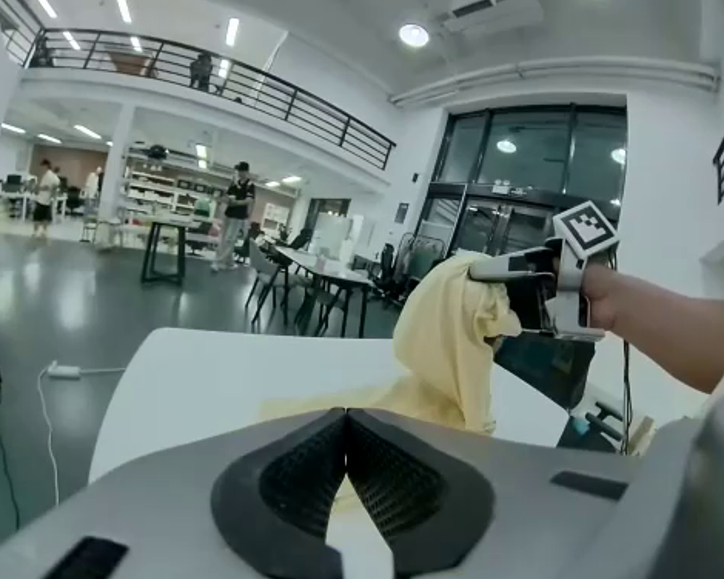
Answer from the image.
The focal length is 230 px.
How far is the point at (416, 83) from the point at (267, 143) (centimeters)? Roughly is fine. Around 366 centimeters.
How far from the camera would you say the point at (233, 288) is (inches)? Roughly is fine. Estimated at 113 inches.
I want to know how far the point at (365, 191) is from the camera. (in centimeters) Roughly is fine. Approximately 588 centimeters.
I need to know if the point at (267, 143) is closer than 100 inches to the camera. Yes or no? no
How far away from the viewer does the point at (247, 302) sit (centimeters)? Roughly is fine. It's about 248 centimeters away.
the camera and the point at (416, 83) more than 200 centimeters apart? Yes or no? yes
